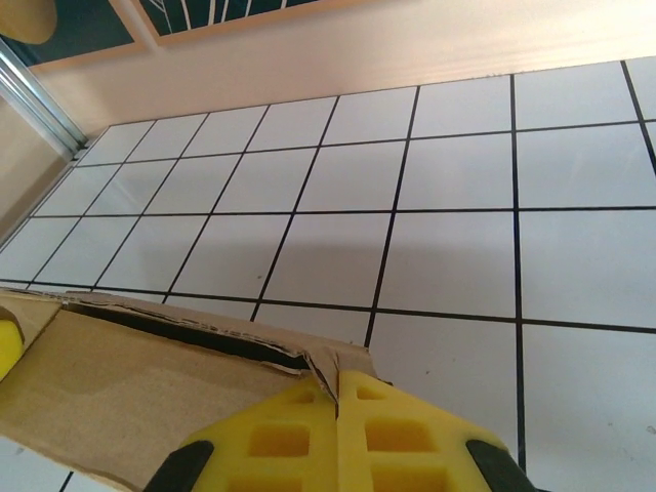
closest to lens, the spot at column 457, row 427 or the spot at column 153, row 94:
spot at column 457, row 427
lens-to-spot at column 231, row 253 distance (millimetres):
389
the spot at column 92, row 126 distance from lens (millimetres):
673
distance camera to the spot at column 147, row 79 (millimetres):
565
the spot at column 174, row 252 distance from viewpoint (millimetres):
415
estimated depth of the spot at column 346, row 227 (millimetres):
366
